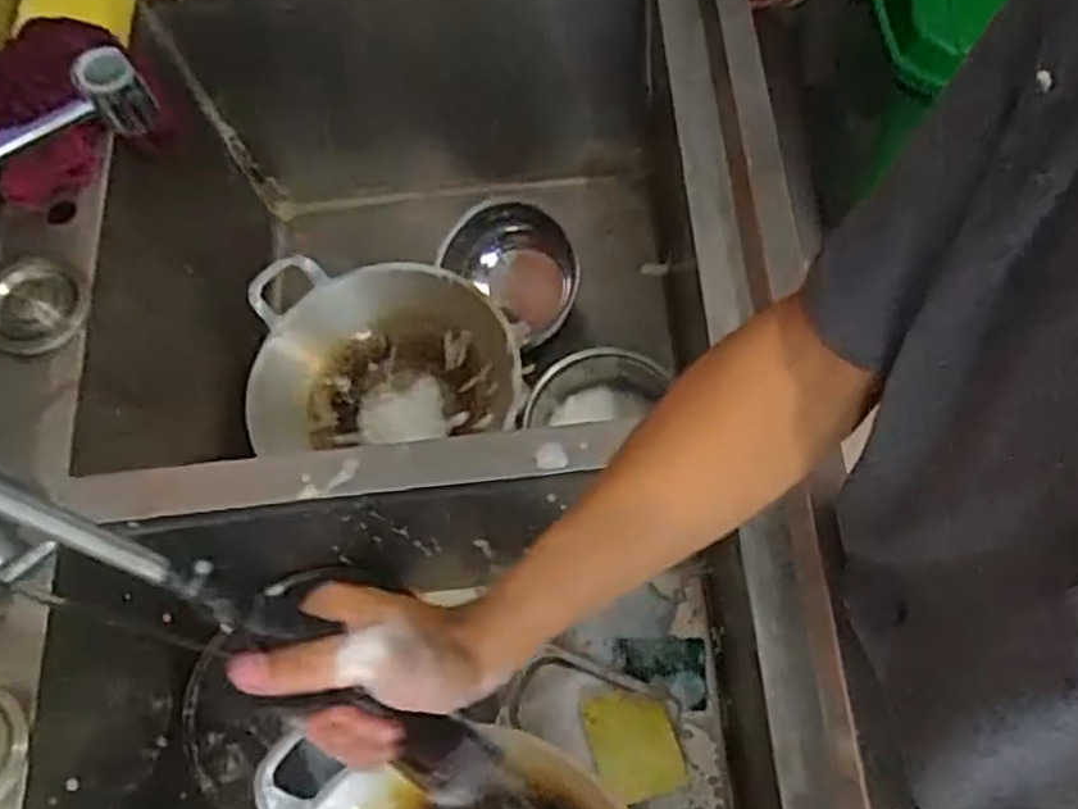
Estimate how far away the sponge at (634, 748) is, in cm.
82.9
